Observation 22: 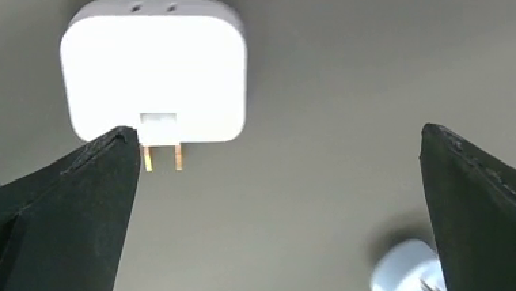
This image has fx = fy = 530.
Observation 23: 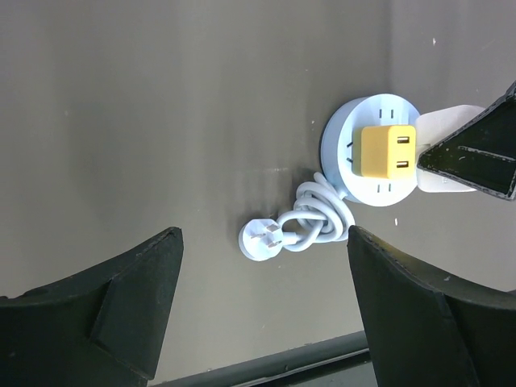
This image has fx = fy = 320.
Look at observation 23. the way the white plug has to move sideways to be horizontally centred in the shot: left.
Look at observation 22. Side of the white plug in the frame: left.
